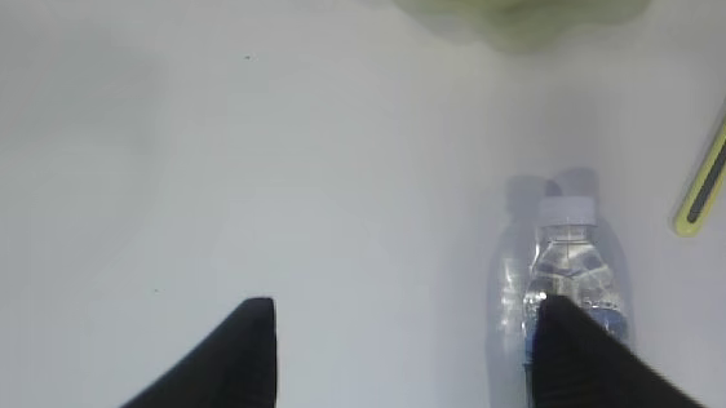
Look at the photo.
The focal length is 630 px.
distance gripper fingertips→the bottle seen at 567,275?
around 27.4 centimeters
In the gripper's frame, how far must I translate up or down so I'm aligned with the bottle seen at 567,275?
11.4 centimeters down
